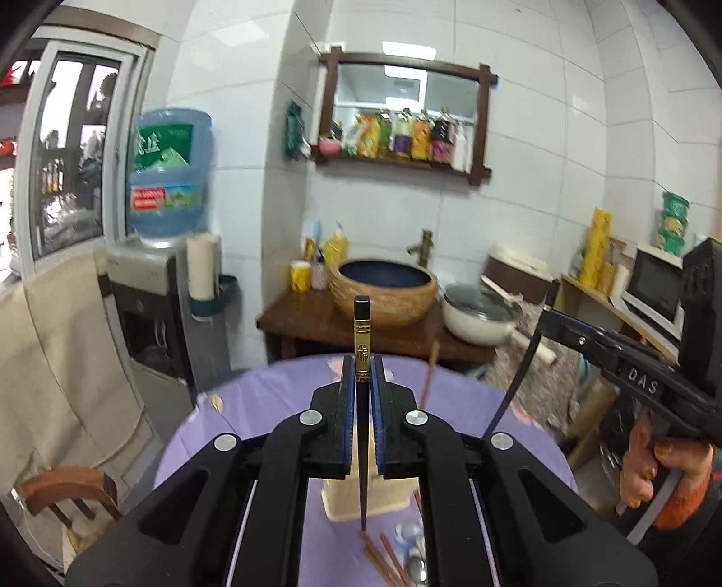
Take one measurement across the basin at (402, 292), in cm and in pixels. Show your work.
Real size ≈ 34.8 cm
Edges: (331, 293), (436, 293)
Apparent size = 436 - 331 = 105 px
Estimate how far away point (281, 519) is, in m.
0.04
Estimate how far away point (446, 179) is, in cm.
107.8
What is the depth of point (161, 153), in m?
0.54
